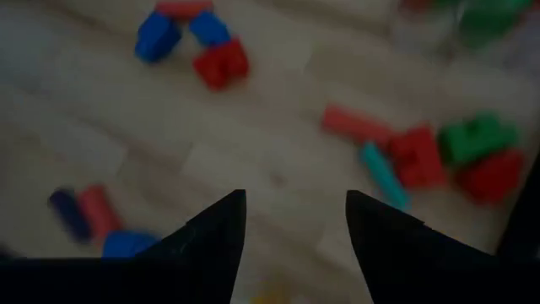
### Considering only the image's vertical axis, to reach the red block at (413, 150), which way does the red two-stud brick at (222, 64) need to move?
(a) down
(b) up
a

### With the red block at (413, 150) as the goal, is the required motion of the red two-stud brick at (222, 64) to the left or to the right in the image?
(a) left
(b) right
b

### As seen in the frame, should the blue block at (372, 157) be carried up or down to reach the red two-stud brick at (222, 64)?
(a) up
(b) down
a

### To get to the red two-stud brick at (222, 64), must the blue block at (372, 157) move right or left in the picture?
(a) right
(b) left
b

### From this view, does the red two-stud brick at (222, 64) appear wider than 30 millimeters?
(a) No
(b) Yes
b

